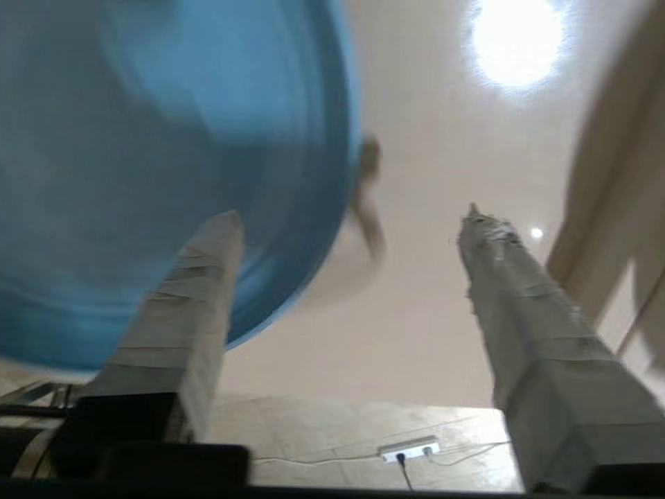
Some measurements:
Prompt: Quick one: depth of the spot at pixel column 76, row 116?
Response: It's roughly 5.9 in from the lens.

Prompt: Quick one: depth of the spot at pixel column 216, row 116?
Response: It's roughly 6.0 in from the lens.

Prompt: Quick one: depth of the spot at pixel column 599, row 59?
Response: It's roughly 5.9 in from the lens.

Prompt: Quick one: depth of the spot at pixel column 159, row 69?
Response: It's roughly 5.6 in from the lens.

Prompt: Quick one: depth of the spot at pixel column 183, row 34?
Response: It's roughly 5.4 in from the lens.

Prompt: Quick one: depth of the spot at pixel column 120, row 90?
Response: It's roughly 5.7 in from the lens.

